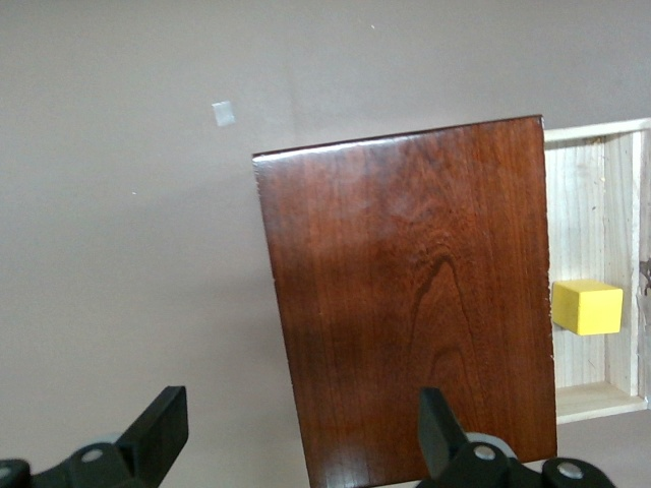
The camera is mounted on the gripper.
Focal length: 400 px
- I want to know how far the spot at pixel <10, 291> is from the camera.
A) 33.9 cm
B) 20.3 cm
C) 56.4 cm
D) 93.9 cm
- C
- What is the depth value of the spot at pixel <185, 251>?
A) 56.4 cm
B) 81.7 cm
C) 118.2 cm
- A
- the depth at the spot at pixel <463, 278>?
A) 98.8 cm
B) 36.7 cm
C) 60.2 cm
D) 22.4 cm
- B
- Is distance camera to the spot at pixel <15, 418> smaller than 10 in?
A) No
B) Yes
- A
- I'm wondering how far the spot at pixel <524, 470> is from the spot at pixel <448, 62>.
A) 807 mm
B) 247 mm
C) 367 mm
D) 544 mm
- D
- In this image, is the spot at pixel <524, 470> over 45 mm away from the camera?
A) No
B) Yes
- B
